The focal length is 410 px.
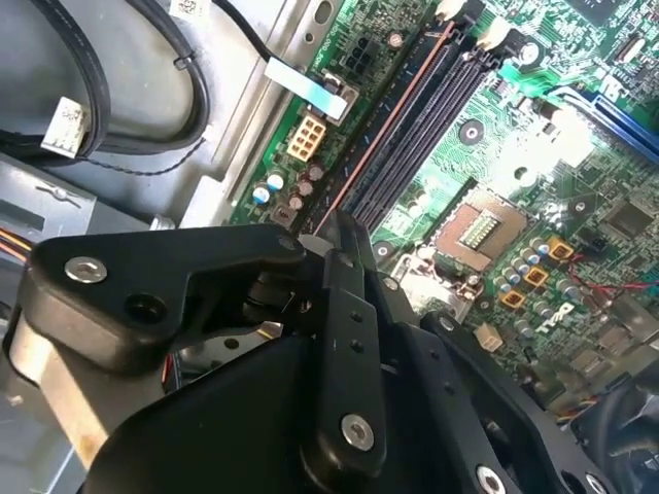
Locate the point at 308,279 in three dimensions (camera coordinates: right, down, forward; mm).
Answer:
(-6, 9, 111)

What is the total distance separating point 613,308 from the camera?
0.803 ft

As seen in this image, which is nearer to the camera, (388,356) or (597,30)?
(388,356)

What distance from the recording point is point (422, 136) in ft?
0.615

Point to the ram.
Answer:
(386, 129)

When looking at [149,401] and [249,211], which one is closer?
[149,401]

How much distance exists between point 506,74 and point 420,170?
0.056m

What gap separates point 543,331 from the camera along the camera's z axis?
0.255m

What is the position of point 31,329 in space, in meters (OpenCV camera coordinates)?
(-0.049, 0.014, 0.066)

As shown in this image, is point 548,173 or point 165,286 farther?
point 548,173

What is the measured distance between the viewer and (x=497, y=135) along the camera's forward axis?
0.193 meters

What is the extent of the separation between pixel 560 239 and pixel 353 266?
0.152m

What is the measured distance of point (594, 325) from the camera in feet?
0.831

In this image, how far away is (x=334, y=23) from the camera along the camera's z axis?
169 mm

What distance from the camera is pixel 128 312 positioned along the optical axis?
6.7 cm

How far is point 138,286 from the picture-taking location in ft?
0.235

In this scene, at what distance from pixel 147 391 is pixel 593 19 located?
211 mm

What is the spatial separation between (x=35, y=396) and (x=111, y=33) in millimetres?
174
